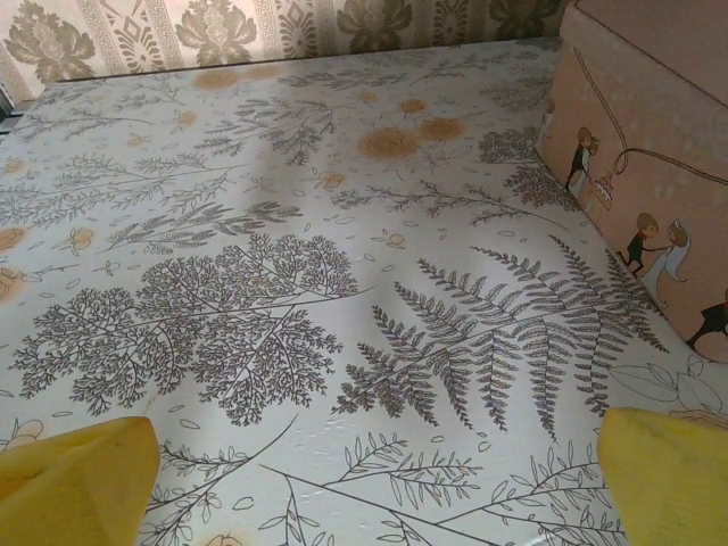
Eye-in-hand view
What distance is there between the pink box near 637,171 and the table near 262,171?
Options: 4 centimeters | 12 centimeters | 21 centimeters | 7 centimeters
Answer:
21 centimeters
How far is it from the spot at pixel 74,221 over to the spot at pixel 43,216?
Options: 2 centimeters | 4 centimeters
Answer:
2 centimeters
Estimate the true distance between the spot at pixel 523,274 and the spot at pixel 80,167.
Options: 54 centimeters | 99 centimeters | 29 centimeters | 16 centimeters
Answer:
29 centimeters
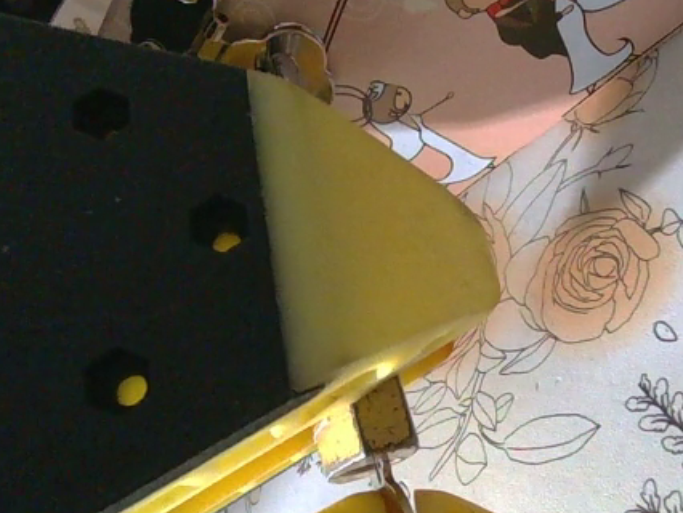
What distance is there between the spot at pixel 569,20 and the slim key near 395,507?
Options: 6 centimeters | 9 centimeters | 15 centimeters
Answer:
9 centimeters
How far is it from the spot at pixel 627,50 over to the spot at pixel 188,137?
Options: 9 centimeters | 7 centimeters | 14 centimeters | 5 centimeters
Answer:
9 centimeters
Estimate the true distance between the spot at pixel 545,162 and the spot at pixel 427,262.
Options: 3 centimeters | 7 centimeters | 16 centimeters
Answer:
7 centimeters
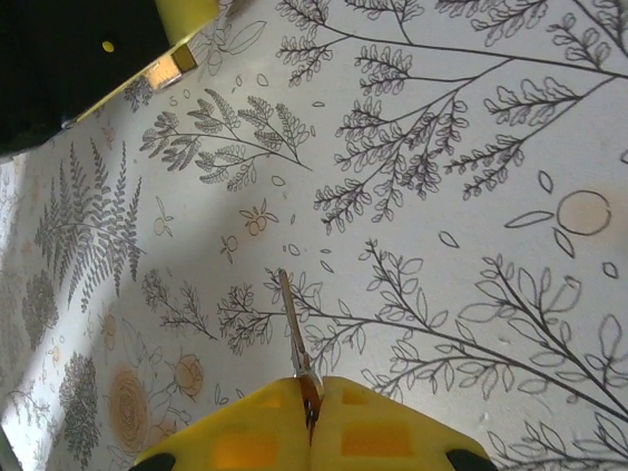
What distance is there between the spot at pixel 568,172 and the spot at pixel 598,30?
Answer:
3 centimeters
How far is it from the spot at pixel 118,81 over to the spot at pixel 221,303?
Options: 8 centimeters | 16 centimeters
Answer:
8 centimeters
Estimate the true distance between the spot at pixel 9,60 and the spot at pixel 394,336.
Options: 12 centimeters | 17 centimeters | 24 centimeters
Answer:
12 centimeters
